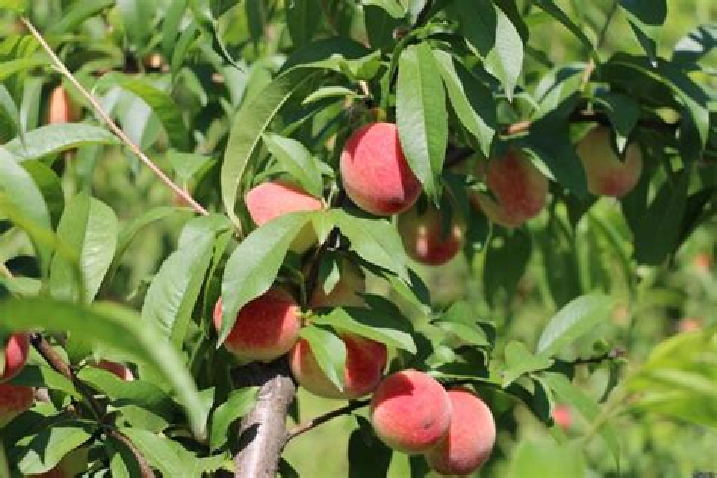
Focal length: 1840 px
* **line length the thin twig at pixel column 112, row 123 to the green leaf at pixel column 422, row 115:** 0.8 feet
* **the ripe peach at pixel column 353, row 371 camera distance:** 4.2 feet
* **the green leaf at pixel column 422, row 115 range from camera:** 4.0 feet
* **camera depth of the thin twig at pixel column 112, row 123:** 4.4 feet
